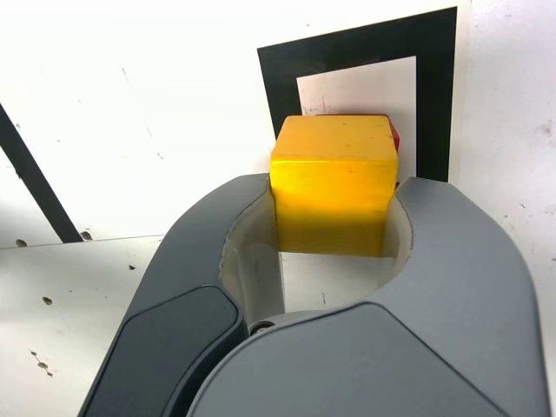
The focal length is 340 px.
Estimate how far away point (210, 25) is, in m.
0.18
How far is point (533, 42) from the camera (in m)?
0.16
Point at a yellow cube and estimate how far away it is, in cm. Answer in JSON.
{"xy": [335, 183], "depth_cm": 10.6}
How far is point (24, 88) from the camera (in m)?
0.21
